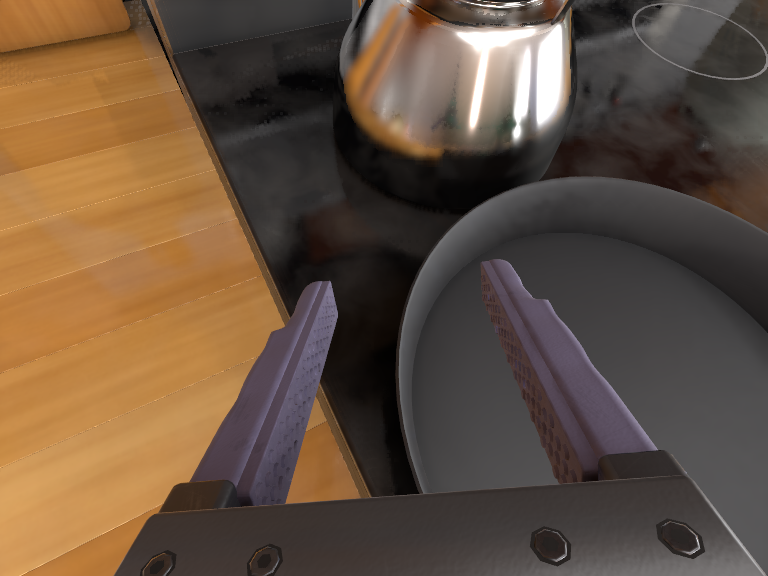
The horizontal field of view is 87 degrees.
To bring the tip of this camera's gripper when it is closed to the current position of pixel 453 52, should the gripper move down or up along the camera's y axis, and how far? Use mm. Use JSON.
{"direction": "up", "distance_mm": 143}

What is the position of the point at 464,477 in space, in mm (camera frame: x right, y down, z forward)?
(44, 103, 221)

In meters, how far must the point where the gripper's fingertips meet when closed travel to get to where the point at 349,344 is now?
0.10

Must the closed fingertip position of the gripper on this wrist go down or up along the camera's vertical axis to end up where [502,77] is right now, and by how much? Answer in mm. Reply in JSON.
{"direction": "up", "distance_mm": 131}

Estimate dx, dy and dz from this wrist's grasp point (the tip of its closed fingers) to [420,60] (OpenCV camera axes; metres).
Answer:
(0.013, -0.142, 0.083)

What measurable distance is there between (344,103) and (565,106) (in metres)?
0.16

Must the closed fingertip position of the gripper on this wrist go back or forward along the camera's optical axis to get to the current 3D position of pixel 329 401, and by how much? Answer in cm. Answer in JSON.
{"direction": "forward", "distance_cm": 7.4}

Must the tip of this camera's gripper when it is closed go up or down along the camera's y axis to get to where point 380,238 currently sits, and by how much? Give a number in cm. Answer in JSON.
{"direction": "up", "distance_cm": 3.8}

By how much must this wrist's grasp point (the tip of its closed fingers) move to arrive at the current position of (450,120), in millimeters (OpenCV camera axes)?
(34, -109, 94)

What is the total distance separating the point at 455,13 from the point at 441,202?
0.12m

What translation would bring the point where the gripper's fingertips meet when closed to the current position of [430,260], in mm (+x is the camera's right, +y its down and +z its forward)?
(18, -17, 68)

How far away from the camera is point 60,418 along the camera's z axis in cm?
22.5

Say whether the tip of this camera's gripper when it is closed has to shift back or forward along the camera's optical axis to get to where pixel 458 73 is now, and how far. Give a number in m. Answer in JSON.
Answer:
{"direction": "forward", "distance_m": 0.081}

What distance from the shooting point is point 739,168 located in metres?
0.37

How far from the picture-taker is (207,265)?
280 millimetres

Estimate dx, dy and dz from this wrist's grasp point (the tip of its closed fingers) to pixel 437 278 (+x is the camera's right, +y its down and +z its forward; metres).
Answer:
(0.025, -0.007, 0.092)

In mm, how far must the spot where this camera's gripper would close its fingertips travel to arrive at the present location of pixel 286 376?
72

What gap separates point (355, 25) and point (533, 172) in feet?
0.55

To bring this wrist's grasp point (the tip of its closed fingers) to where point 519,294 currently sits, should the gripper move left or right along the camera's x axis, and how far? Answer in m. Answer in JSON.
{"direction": "right", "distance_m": 0.034}

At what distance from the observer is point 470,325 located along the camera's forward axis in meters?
0.27
